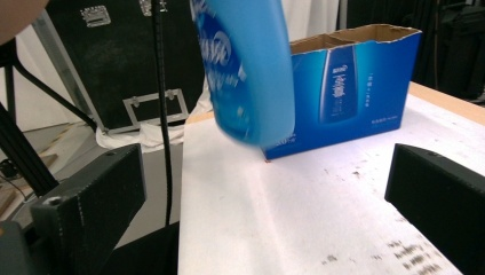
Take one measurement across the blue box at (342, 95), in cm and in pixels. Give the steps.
True size ≈ 18.0 cm
Endpoints: (328, 35), (353, 138)
Size in pixels = sqrt((353 - 328)^2 + (138 - 35)^2) = 106 px
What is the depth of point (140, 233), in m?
1.169
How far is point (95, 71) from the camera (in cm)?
173.0
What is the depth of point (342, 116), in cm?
39.8
